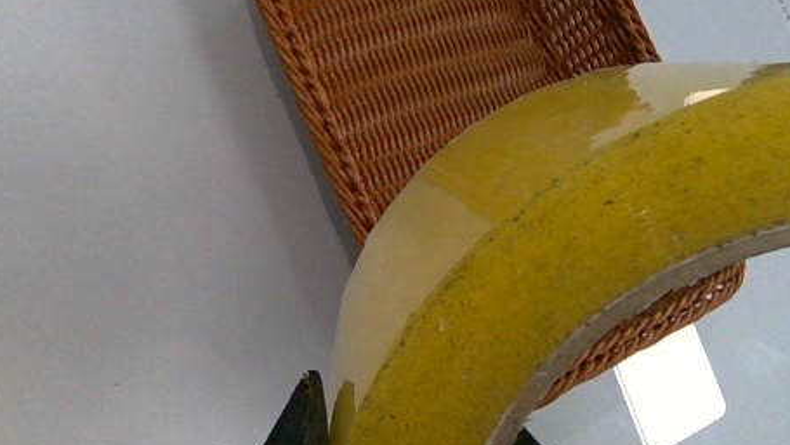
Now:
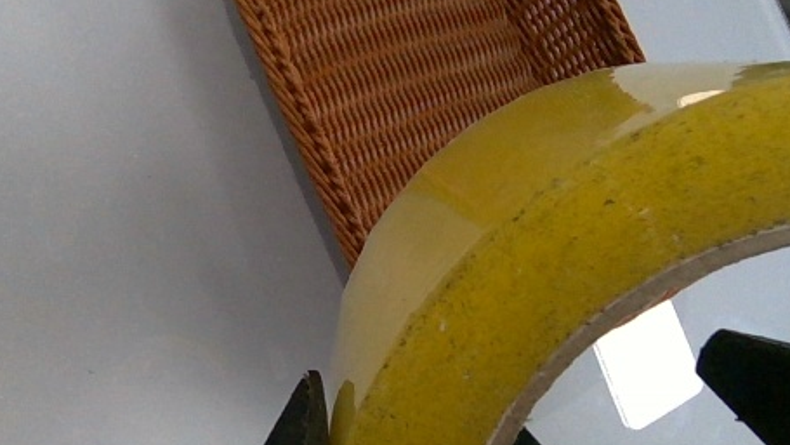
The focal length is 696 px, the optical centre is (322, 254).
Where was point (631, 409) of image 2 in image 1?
[652, 432]
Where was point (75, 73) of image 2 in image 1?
[106, 90]
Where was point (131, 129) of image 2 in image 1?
[159, 145]
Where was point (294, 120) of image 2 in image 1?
[321, 139]
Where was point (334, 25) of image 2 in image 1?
[360, 45]
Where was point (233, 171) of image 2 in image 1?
[259, 188]
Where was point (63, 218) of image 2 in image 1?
[92, 232]
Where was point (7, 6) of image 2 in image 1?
[42, 24]
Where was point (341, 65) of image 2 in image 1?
[367, 84]
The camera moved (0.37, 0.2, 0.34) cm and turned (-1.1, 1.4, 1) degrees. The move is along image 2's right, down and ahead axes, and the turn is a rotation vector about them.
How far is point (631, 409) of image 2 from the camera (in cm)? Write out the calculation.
In image 1: (652, 432)
Lens distortion: small
Corrected for the turn = (652, 432) rotated by (1.1, -1.4, -1) degrees = (633, 410)
Shift in x = 633 − 631 = 2 px, too small to triangulate
Depth by eye ≈ 44.7 cm
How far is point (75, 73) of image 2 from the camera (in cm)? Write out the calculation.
In image 1: (106, 90)
Lens distortion: small
Corrected for the turn = (106, 90) rotated by (1.1, -1.4, -1) degrees = (83, 78)
Shift in x = 83 − 75 = 8 px, too small to triangulate
Depth by eye ≈ 38.1 cm
